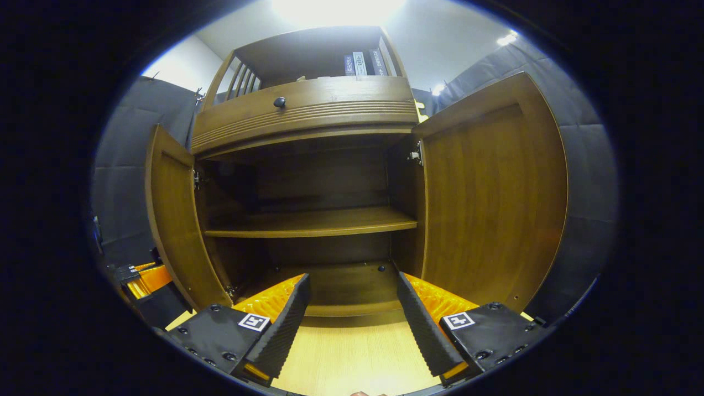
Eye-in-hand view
Looking at point (328, 139) and point (464, 218), the camera sits closer to point (464, 218).
Point (235, 147) has a depth from the camera of 182 mm.
Between point (456, 202) and point (431, 167), the greater distance from the camera belongs to point (431, 167).
In the comparison between point (414, 224) and point (444, 233), the closer to the camera is point (444, 233).
Point (431, 167) lies at a distance from point (464, 218) of about 74 mm.
A straight line from point (235, 147) to point (328, 139) would be 123 mm long.
